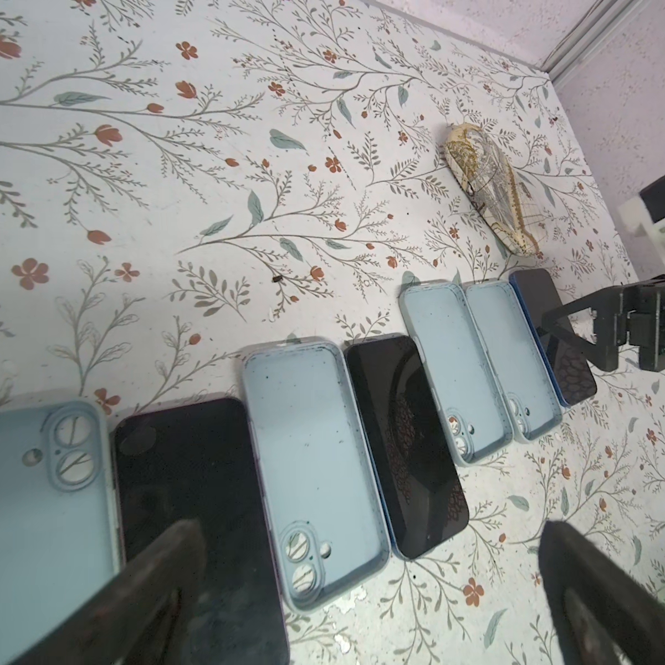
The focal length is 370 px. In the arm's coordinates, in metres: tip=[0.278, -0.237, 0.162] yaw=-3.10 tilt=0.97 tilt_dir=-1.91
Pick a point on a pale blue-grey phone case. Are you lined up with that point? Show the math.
Pale blue-grey phone case: pixel (331, 541)
Where the gripper would land, going straight down: (255, 516)
Error right in the picture ≈ 0.048 m
Error up in the picture ≈ -0.015 m
Picture right, in the arm's axes = (cos(yaw), sin(yaw)) = (cos(-3.10), sin(-3.10)) = (-0.999, -0.042)
Picture up, in the arm's axes = (-sin(yaw), cos(yaw)) = (0.042, -0.999)
Move = error right × picture right + error up × picture up = 0.048 × (-0.999, -0.042) + (-0.015) × (0.042, -0.999) = (-0.049, 0.013) m
Goal = tip + move = (0.278, -0.237) + (-0.049, 0.013) = (0.229, -0.224) m
Length of the move = √((-0.049)² + 0.013²) = 0.051 m
Lined up (within 0.02 m)? 0.051 ≥ 0.02, so no
